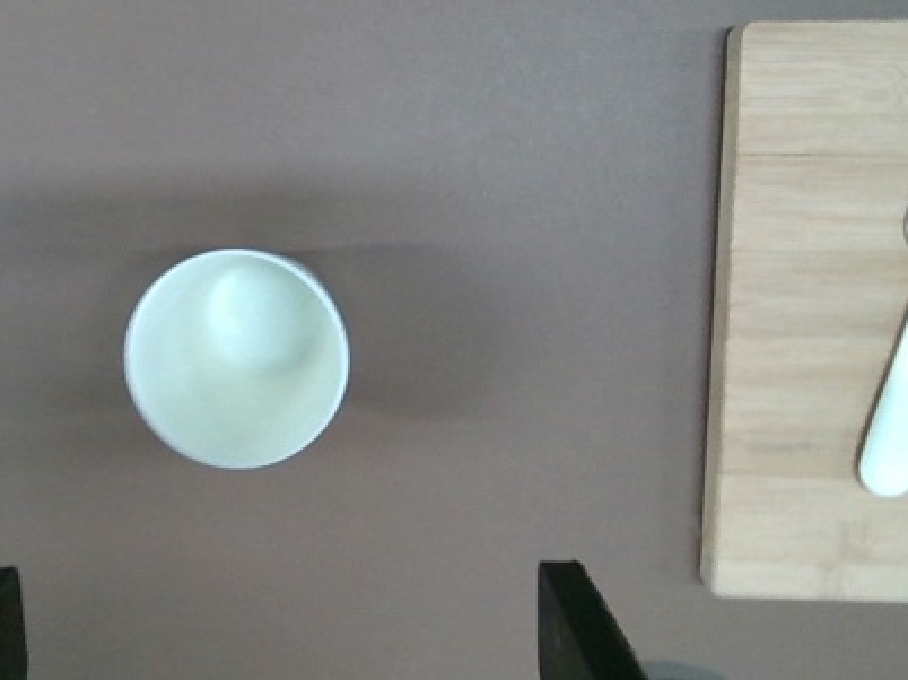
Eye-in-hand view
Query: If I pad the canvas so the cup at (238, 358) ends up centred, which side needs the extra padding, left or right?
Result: left
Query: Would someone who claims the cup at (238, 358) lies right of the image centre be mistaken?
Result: yes
